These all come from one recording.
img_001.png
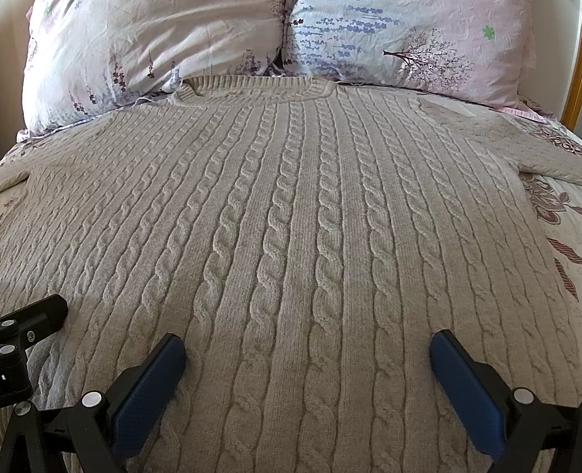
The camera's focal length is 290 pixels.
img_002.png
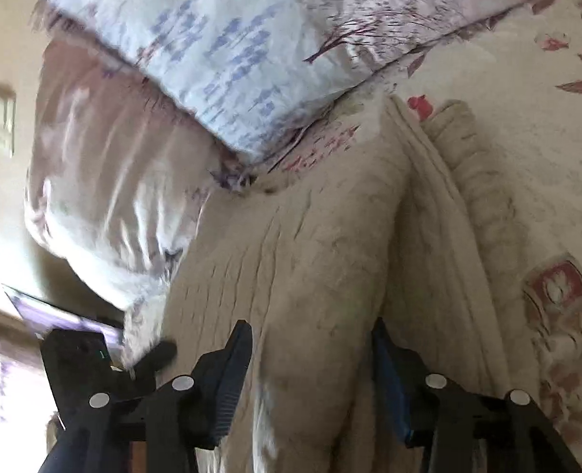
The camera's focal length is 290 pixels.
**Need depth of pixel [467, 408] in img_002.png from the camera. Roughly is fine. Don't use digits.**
Six centimetres.

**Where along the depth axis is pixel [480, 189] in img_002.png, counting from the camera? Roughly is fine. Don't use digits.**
Eleven centimetres.

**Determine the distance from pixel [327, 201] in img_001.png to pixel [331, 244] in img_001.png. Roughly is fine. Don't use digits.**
Three centimetres.

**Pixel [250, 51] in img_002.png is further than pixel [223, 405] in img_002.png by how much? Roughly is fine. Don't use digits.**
Twelve centimetres.

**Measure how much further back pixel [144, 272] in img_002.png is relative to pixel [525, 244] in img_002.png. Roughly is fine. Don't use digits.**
Thirty-three centimetres.

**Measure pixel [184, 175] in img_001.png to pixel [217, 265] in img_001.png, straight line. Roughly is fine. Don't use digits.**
Ten centimetres.

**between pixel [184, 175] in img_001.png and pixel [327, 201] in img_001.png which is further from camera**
Pixel [184, 175] in img_001.png.

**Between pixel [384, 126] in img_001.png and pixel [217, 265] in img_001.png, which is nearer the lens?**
Pixel [217, 265] in img_001.png.

